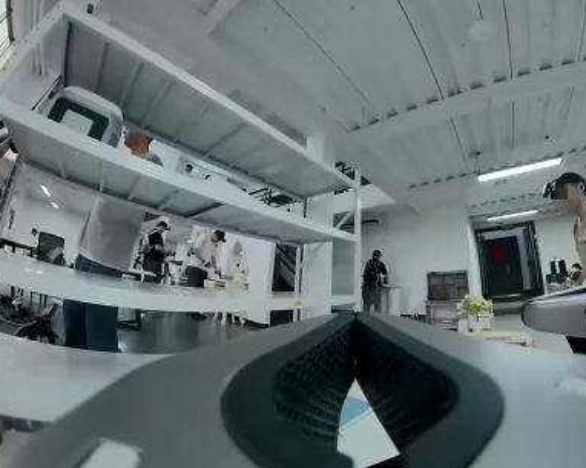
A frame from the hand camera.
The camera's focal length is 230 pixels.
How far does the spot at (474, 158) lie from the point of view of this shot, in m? Maybe 2.519m.
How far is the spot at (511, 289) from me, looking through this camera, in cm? Roughly 399.0cm.
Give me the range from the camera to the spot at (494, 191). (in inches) Looks like 129.8in.
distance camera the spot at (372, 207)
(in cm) Around 433.5cm.
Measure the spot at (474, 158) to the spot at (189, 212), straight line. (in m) It's about 3.508m.
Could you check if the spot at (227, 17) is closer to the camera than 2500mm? Yes
